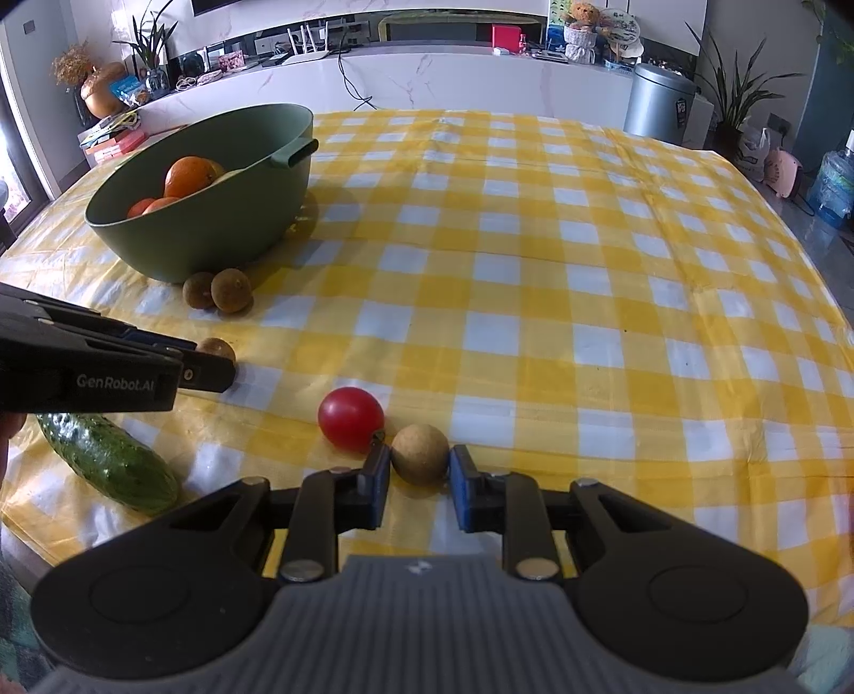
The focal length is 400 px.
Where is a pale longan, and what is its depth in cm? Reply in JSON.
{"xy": [420, 452], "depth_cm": 13.8}
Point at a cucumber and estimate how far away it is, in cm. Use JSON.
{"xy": [107, 459], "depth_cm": 14.1}
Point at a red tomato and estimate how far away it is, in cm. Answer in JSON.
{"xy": [351, 418], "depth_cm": 17.0}
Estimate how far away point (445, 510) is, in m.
0.16
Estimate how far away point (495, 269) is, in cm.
25.4
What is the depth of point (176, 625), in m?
0.04
